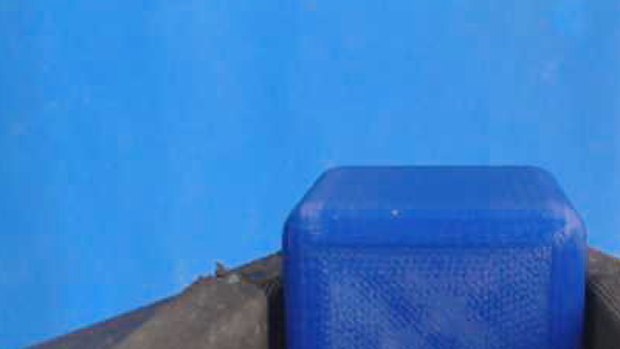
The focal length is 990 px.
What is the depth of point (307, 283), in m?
0.126
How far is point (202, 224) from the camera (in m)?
0.359
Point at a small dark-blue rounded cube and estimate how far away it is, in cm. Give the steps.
Location: (433, 335)
Edge pixels: (285, 333), (583, 333)
Span in pixels = 583 - 285 = 298 px
True span ~ 3.9 cm
Distance = focal length * true span / span in pixels = 990 * 3.9 / 298 = 13.0 cm
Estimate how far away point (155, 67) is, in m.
0.348
